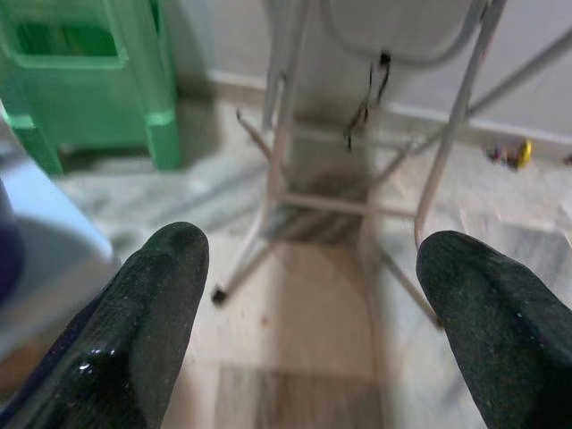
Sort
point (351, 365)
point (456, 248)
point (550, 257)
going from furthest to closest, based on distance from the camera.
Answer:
1. point (550, 257)
2. point (351, 365)
3. point (456, 248)

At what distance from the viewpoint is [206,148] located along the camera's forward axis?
98.2 cm

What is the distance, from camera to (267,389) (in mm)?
710

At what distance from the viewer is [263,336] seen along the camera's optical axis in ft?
2.495

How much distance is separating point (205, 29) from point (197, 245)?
1086 millimetres

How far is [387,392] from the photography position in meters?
0.750

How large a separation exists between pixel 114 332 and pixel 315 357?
764mm

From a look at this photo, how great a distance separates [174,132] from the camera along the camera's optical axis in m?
0.880

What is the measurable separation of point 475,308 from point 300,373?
0.732 m

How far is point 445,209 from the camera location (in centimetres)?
103.0

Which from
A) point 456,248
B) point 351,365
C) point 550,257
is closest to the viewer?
point 456,248

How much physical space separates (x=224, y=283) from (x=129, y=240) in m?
0.239

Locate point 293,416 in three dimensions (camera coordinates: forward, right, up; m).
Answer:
(0.695, 0.006, -0.389)

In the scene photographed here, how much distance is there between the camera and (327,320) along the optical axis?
80.3cm

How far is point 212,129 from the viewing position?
3.364ft

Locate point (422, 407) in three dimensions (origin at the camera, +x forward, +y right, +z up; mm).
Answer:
(742, 272, -396)

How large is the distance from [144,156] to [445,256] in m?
0.957

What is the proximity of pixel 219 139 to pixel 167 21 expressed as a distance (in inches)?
14.16

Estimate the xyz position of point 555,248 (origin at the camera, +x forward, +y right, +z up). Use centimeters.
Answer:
(102.7, 75.7, -9.2)

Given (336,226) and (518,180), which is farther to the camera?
(518,180)

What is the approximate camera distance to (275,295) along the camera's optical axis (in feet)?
2.646

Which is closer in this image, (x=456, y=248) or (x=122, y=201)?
(x=456, y=248)
